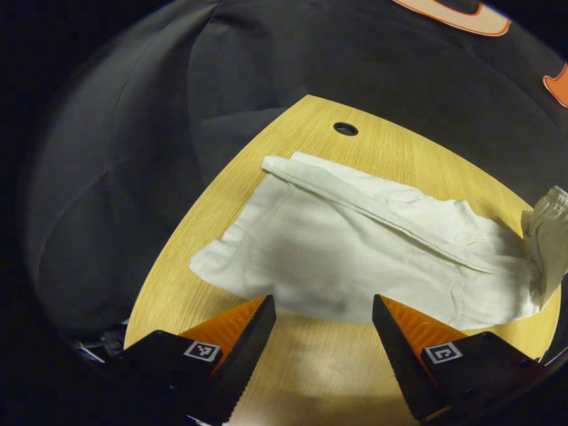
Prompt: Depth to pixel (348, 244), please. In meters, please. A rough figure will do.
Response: 0.23 meters

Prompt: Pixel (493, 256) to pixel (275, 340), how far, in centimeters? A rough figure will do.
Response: 42 centimeters

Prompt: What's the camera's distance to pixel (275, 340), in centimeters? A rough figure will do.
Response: 16 centimeters

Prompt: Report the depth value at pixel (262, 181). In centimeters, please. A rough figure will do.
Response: 28 centimeters

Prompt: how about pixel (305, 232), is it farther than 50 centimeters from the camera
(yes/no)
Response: no

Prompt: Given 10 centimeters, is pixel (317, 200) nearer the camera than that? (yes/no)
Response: no

